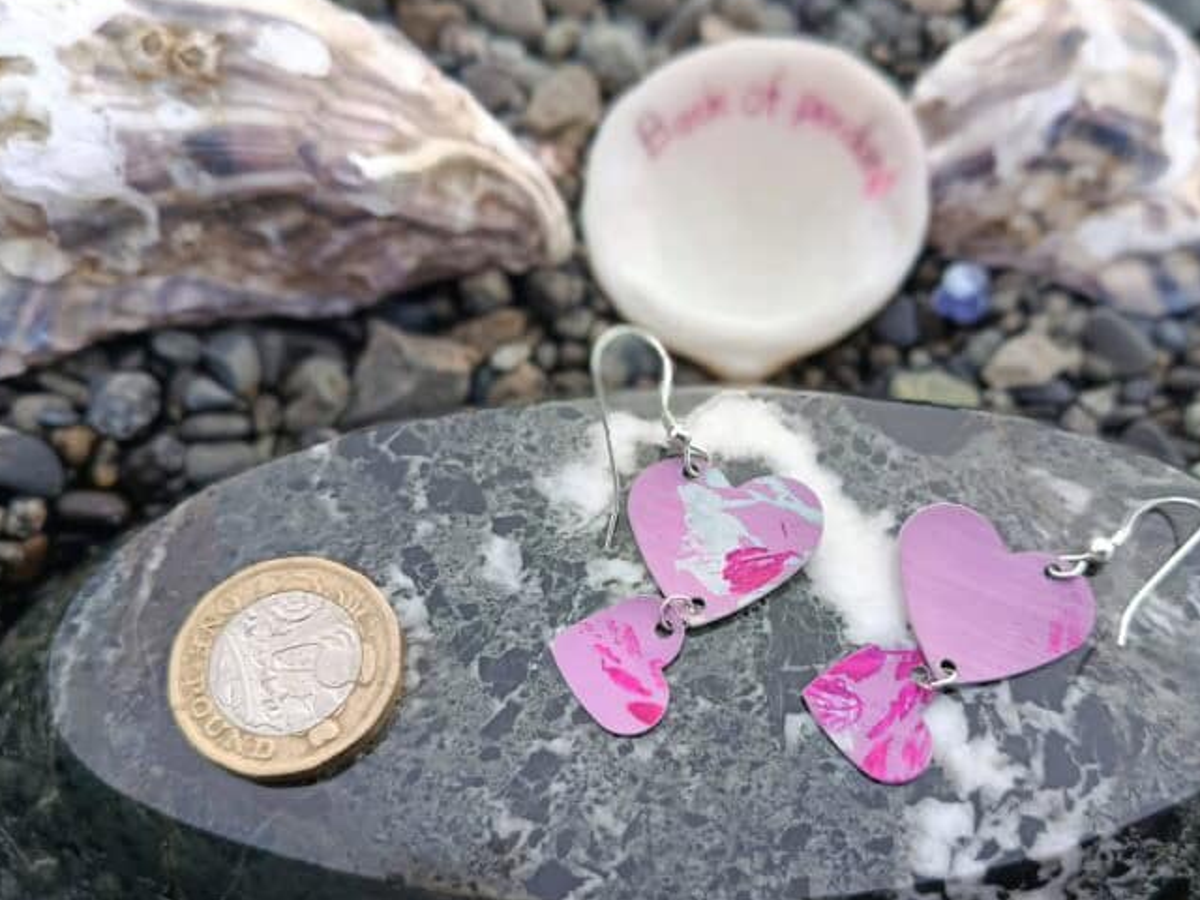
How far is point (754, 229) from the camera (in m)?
0.158
